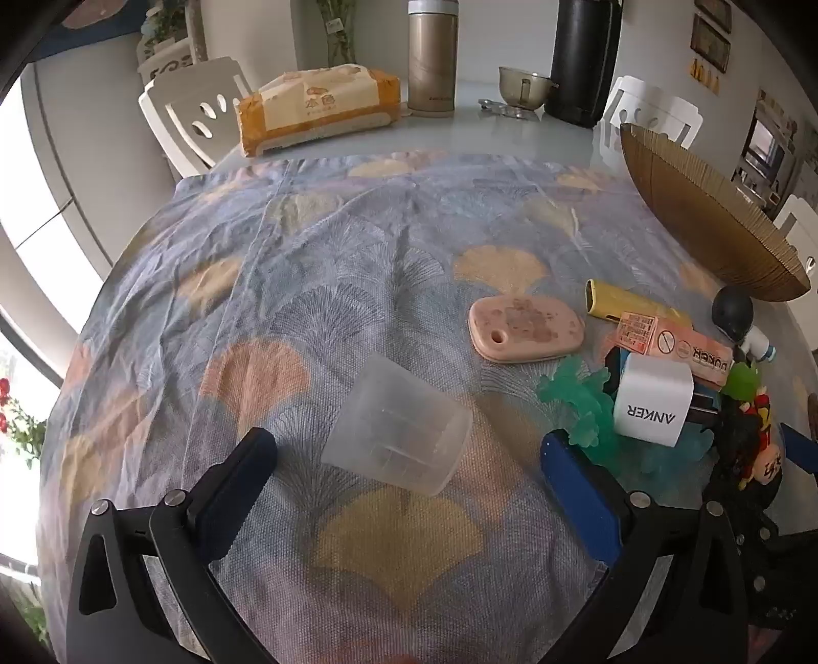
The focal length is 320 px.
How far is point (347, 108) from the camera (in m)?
0.286
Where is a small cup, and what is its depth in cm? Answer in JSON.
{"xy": [399, 432], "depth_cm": 11.5}
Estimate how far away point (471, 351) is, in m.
0.137
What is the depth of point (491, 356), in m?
0.129
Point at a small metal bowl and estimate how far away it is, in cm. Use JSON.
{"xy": [524, 88], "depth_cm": 40.2}
